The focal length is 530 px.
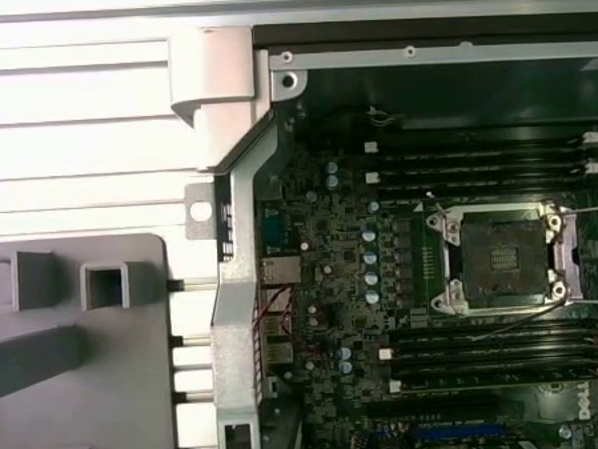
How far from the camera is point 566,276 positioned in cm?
33.7

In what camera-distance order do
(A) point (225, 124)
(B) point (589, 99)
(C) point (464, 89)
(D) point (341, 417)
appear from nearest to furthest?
(A) point (225, 124)
(C) point (464, 89)
(B) point (589, 99)
(D) point (341, 417)

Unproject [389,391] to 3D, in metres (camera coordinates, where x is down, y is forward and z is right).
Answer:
(0.112, 0.348, 0.061)

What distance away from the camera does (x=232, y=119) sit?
0.218 metres

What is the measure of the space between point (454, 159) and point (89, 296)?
25.5 centimetres

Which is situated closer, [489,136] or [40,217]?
[489,136]

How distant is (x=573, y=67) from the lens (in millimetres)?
221

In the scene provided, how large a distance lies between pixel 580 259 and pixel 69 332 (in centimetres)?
35.5

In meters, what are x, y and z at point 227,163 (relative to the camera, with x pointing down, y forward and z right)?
(-0.025, 0.225, -0.029)

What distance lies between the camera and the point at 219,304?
0.710 ft

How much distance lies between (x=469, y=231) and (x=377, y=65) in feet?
0.573

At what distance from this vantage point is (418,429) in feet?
1.127

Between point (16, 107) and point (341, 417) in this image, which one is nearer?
point (341, 417)

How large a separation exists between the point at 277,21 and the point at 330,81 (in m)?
0.177

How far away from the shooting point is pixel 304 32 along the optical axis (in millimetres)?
215

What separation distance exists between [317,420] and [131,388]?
13.4 centimetres

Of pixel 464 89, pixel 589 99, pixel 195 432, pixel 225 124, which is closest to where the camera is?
pixel 225 124

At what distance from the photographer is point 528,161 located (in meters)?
0.351

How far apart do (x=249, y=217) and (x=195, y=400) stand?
205 mm

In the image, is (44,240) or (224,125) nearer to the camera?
(224,125)

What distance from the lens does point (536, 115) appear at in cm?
33.3

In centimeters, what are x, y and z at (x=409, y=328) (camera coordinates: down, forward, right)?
(7.0, 34.9, 7.5)

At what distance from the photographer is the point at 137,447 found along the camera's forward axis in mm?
373
